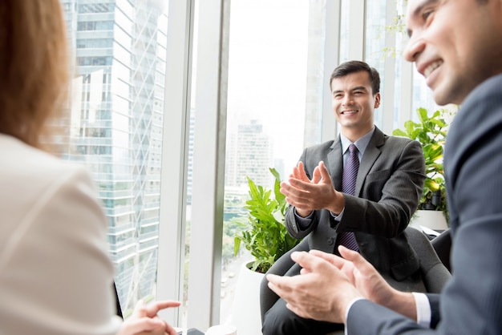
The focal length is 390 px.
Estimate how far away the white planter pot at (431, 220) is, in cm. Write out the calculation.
Endpoints: (410, 223), (448, 227)
Real size ≈ 30.8 cm
Size in pixels = √((448 - 410)² + (227 - 223)²) = 38 px
Distance = focal length × real size / size in pixels = 390 × 30.8 / 38 = 316.1 cm
